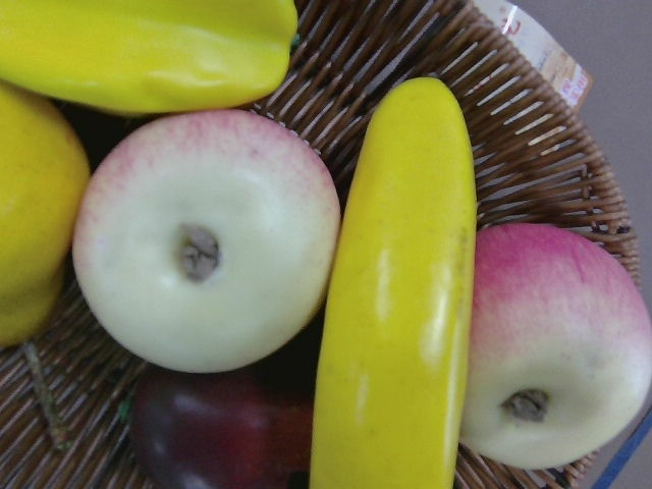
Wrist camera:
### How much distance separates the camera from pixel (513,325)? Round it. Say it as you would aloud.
Fourteen centimetres

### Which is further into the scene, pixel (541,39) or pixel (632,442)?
Pixel (632,442)

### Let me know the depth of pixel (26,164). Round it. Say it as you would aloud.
Twelve centimetres

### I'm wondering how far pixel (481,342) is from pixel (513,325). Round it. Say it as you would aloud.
One centimetre

